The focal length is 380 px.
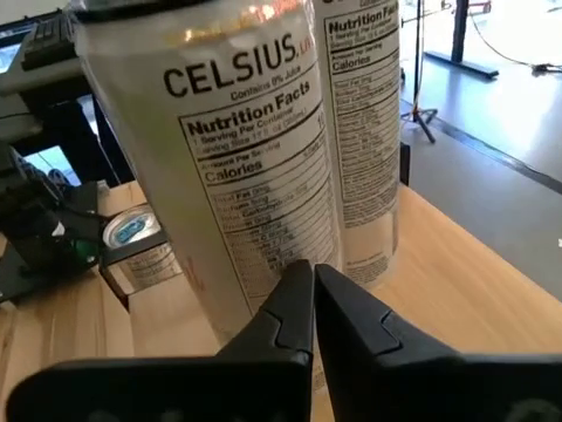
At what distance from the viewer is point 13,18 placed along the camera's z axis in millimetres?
2497

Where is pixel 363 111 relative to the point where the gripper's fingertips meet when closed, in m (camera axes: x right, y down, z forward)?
(0.019, -0.055, 0.031)

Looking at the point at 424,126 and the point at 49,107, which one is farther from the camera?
the point at 424,126

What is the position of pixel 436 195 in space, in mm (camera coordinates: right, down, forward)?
(747, -76, 1817)

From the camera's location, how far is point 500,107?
232.8 cm

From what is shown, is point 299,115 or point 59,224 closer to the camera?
point 299,115

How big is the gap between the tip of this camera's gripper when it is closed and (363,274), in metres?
0.089

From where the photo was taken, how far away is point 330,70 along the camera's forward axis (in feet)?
0.430

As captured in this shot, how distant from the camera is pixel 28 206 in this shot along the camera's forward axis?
409 millimetres

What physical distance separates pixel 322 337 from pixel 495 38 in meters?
3.829

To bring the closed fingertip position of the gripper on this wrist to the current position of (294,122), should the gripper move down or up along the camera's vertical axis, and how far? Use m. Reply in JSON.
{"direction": "up", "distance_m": 0.041}

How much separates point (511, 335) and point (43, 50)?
0.914 metres

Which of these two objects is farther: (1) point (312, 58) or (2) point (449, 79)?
(2) point (449, 79)

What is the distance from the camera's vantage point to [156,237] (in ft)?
0.716

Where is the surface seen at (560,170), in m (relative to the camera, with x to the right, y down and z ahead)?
(1.330, -0.192, 1.778)

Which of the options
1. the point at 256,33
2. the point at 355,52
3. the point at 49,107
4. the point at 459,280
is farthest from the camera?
the point at 49,107

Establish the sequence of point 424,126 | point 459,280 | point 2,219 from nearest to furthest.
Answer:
point 459,280 < point 2,219 < point 424,126

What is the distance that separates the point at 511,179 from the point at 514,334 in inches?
75.50

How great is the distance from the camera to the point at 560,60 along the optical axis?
8.595 ft

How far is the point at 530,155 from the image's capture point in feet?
6.257

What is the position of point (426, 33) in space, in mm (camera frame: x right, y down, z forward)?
(1285, -1562, 3310)

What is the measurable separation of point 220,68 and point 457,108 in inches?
105.29

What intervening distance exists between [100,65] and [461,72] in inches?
127.27

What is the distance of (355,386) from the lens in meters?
0.066

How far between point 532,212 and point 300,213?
1.842 metres

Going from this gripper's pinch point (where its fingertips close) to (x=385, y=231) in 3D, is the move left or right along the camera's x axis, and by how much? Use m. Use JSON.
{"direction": "right", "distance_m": 0.038}

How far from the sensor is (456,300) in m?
0.187
